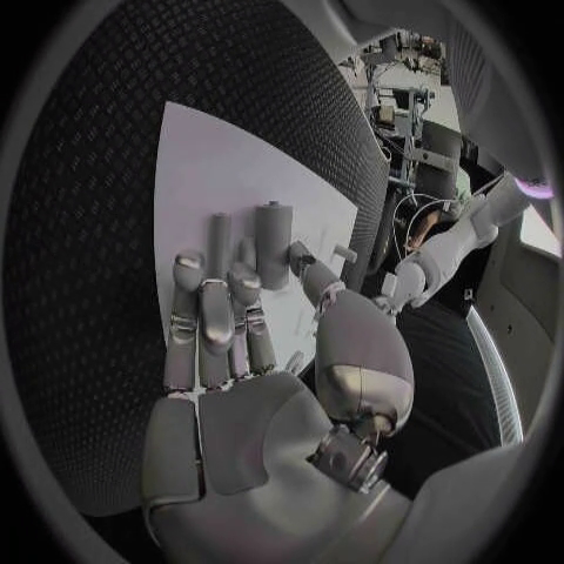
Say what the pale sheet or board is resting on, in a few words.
a dark textured surface
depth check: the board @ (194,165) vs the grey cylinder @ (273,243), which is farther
My answer is the grey cylinder.
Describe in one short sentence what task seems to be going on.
A robot hand seems to be reaching for grey cylinders.
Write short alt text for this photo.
Robot hand over grey cylinders on a pale board
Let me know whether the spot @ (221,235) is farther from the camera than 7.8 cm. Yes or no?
Yes
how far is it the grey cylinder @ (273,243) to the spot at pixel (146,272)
Somewhere around 10.5 cm.
